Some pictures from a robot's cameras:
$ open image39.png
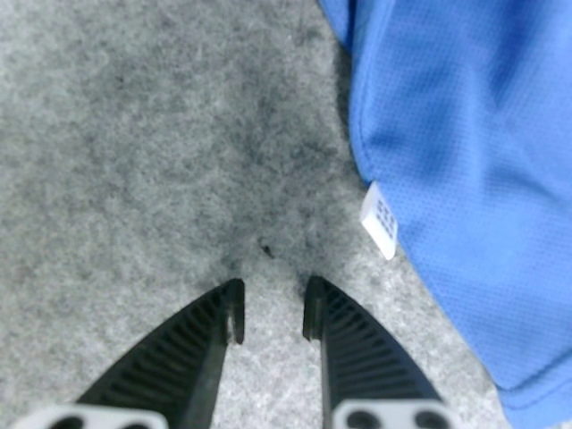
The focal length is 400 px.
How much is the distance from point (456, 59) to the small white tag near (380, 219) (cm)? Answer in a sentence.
A straight line from point (456, 59) to the small white tag near (380, 219) would be 5.0 cm long.
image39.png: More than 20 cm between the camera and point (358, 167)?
no
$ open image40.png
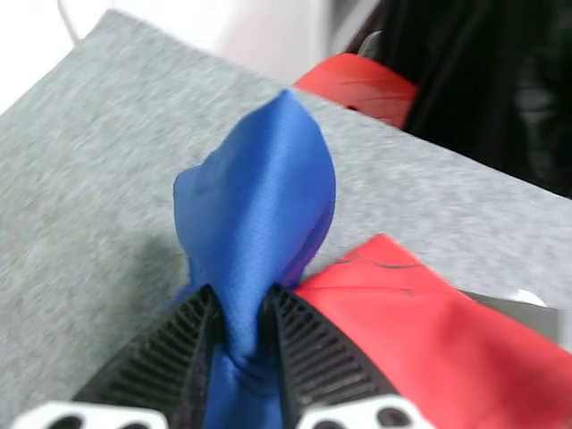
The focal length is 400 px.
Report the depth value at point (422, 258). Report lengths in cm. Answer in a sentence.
In camera coordinates, point (422, 258) has a depth of 33.7 cm.
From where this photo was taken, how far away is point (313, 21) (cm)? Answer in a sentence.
From where the picture was taken, point (313, 21) is about 102.2 cm away.
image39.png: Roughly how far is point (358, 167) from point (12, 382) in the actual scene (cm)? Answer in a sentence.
In the real scene, point (358, 167) and point (12, 382) are separated by 12.3 cm, point to point.
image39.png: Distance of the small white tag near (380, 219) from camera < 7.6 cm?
no
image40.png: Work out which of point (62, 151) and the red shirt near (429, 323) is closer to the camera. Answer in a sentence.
When point (62, 151) and the red shirt near (429, 323) are compared by distance to the camera, the closer is the red shirt near (429, 323).
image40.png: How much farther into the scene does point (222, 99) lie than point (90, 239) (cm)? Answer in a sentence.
The depth of point (222, 99) exceeds that of point (90, 239) by 6.1 cm.
